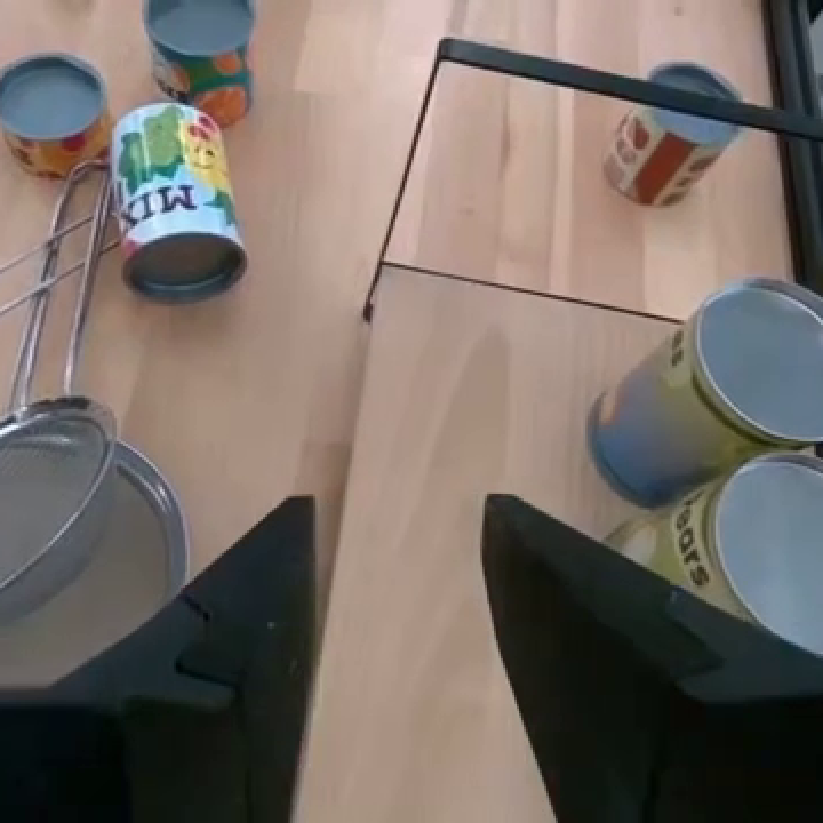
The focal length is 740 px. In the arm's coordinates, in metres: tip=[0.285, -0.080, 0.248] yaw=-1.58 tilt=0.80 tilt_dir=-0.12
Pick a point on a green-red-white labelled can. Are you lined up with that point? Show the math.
Green-red-white labelled can: pixel (170, 163)
Going straight down, the gripper lands at: (301, 685)
Offset right in the image ≈ -0.076 m
Offset up in the image ≈ 0.241 m
Image right, in the arm's axes = (cos(yaw), sin(yaw)) = (cos(-1.58), sin(-1.58)) = (-0.009, -1.000)
Image up, in the arm's axes = (-sin(yaw), cos(yaw)) = (1.000, -0.009)
Move = offset right × image right + offset up × image up = -0.076 × (-0.009, -1.000) + 0.241 × (1.000, -0.009) = (0.242, 0.074) m
New position = tip + move = (0.285, -0.080) + (0.242, 0.074) = (0.527, -0.006) m
Distance to move = √(0.242² + 0.074²) = 0.253 m
Lined up (within 0.02 m)? 0.253 ≥ 0.02, so no
